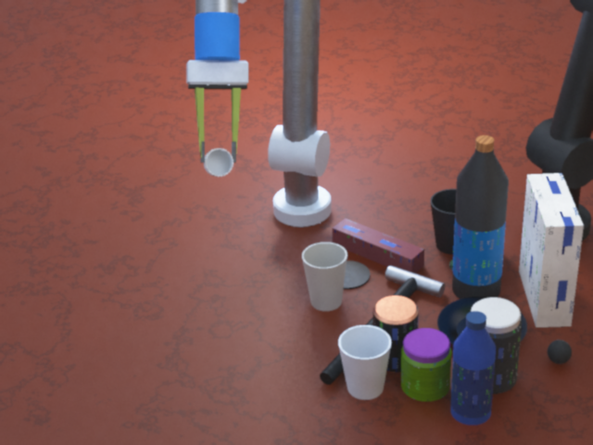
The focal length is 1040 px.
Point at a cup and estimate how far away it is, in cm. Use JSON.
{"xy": [365, 370], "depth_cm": 163.6}
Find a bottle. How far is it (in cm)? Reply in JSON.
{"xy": [480, 223], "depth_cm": 178.3}
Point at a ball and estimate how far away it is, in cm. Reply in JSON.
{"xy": [559, 351], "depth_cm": 170.8}
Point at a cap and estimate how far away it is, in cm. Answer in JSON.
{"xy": [218, 162], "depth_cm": 172.3}
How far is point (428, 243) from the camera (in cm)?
204.2
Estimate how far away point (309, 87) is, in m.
1.99
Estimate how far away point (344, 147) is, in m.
2.38
